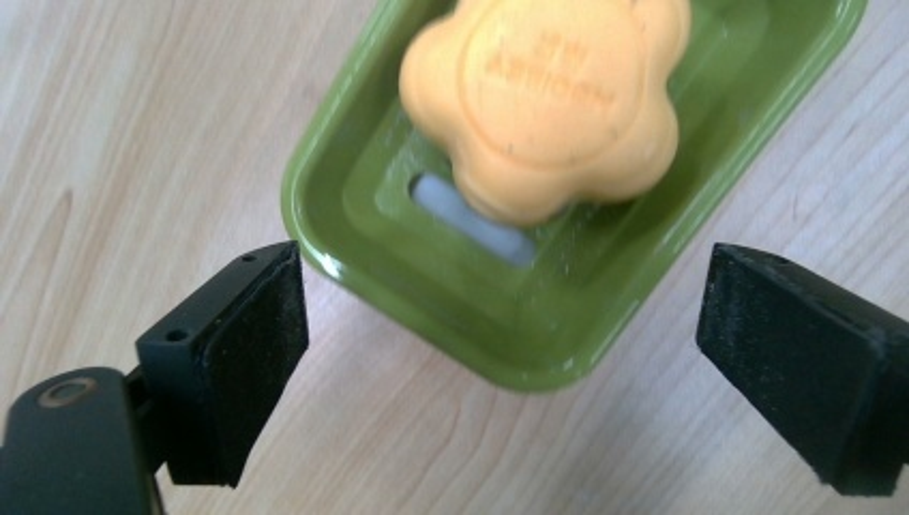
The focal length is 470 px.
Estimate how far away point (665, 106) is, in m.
0.099
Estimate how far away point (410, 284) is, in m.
0.126
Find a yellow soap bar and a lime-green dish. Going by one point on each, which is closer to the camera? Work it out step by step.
Yellow soap bar: at (534, 76), depth ~ 9.5 cm
Lime-green dish: at (528, 320), depth ~ 13.5 cm
Compare the depths: 9.5 < 13.5
Closer to the camera: yellow soap bar
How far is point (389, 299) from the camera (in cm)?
11.8
